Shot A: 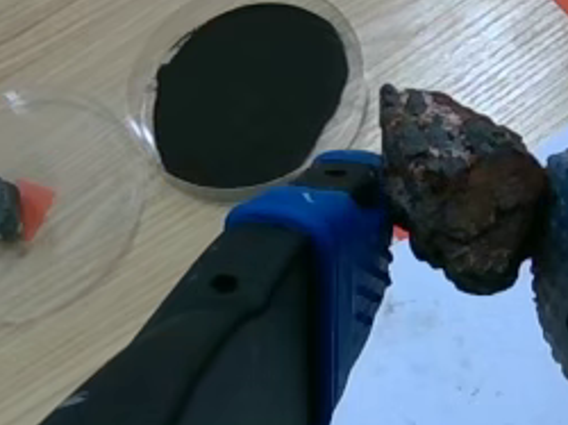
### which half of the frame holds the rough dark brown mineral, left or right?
Right.

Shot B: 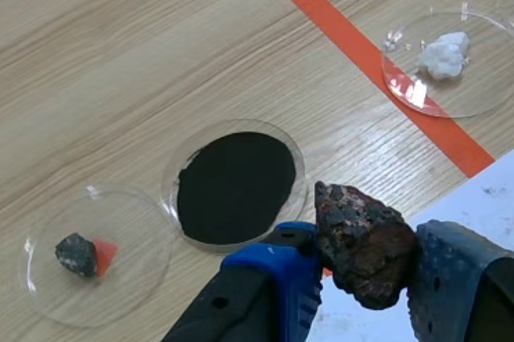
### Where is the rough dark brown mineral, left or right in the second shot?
Right.

